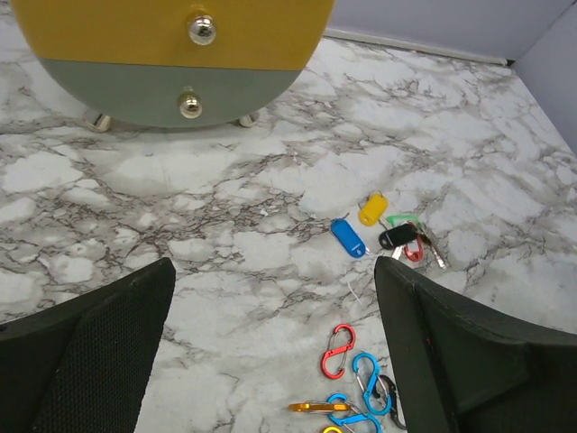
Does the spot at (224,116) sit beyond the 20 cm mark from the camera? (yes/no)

Yes.

